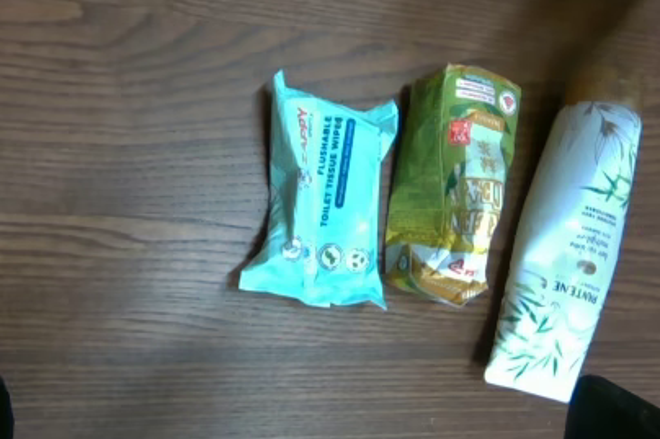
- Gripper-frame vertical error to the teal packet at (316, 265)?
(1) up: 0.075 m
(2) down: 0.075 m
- 2
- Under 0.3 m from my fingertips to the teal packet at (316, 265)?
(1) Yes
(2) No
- 1
